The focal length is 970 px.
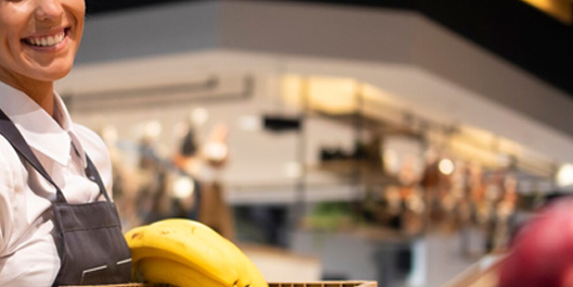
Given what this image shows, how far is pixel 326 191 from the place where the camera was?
13.8m

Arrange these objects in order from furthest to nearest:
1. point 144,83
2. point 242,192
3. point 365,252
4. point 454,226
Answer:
1. point 365,252
2. point 242,192
3. point 454,226
4. point 144,83

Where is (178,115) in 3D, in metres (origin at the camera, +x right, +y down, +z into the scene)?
(-1.01, -0.26, 9.01)

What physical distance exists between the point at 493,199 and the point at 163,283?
7.90m

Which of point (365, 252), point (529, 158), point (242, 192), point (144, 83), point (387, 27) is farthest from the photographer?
point (365, 252)

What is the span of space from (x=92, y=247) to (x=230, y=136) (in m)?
8.85

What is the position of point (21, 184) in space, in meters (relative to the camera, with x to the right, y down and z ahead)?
(-0.39, 0.06, 1.43)

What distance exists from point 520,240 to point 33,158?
3.51ft

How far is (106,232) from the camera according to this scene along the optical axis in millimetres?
1537

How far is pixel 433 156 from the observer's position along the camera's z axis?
8.15 metres

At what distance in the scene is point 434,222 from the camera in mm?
8504

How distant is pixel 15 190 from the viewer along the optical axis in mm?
1420

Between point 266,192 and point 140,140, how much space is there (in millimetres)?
6556

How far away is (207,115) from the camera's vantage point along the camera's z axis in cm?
893

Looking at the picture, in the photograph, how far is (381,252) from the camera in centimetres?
1697

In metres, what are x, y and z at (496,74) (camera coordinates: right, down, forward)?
(1.56, -0.51, 7.26)

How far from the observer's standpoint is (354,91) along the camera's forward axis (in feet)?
25.9

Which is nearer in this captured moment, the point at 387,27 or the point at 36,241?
the point at 36,241

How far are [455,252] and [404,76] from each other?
25.0 feet

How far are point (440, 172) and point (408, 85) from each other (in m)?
1.51

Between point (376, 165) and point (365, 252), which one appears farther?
point (365, 252)

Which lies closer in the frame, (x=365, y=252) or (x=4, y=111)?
(x=4, y=111)

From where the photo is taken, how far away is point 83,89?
24.3ft
